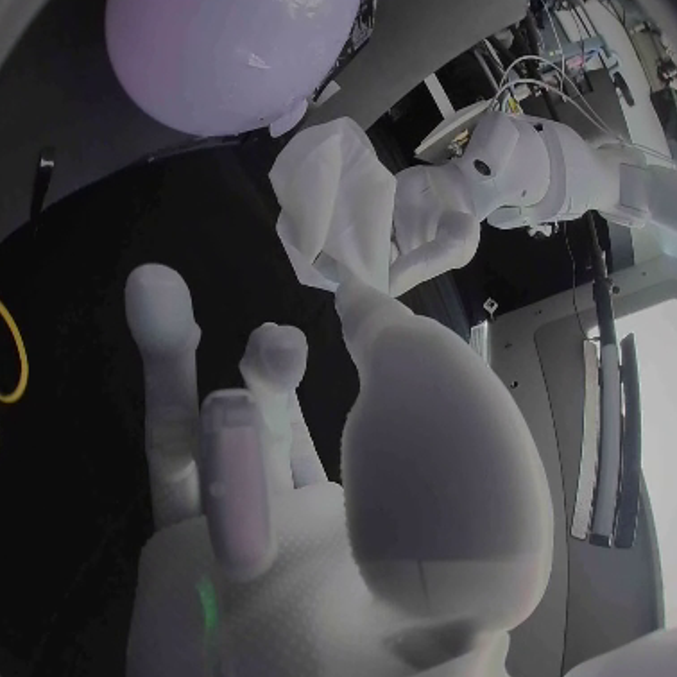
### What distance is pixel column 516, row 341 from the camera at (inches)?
76.9 in

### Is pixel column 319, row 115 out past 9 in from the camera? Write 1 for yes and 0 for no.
1

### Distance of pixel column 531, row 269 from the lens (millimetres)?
2118 mm

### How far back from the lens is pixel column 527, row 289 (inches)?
86.5 in

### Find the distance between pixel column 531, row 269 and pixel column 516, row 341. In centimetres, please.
75.8 cm

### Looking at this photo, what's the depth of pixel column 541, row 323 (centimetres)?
190.4 cm

